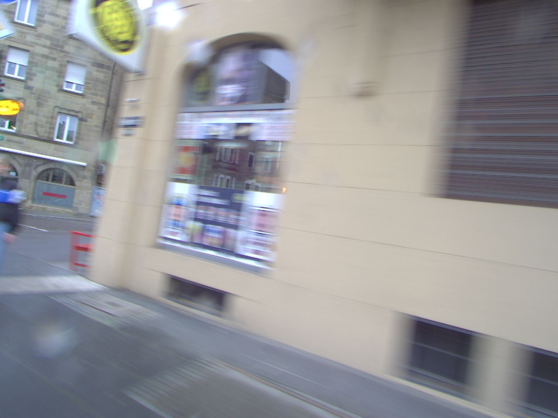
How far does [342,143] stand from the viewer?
154 inches

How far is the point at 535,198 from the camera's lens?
3.15 metres

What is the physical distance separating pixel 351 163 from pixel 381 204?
55 centimetres

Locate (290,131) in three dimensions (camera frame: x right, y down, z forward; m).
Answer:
(0.14, -0.92, 4.26)

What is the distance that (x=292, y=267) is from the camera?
4.00 m

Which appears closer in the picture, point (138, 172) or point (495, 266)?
point (495, 266)

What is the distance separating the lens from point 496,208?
10.5 feet

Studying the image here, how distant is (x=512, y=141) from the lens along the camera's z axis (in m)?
3.30

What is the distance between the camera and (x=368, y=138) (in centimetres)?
380

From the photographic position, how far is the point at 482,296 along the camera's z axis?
10.4 feet

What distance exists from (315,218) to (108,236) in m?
3.45

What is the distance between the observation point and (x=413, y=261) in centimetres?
346

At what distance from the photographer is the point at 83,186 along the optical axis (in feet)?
76.0

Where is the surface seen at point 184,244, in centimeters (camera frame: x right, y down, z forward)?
(-142, 52, 508)

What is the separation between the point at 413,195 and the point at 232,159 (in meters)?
6.80

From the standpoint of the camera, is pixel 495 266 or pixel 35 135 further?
pixel 35 135

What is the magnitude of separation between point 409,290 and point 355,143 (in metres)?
1.59

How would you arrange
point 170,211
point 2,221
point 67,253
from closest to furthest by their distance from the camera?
point 2,221
point 170,211
point 67,253

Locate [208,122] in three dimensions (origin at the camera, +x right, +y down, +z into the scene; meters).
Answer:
(-1.07, -1.26, 5.15)

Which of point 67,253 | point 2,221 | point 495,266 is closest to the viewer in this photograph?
point 495,266

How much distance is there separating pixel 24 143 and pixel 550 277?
90.6 feet

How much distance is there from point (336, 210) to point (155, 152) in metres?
3.12

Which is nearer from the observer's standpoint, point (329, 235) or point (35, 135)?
point (329, 235)
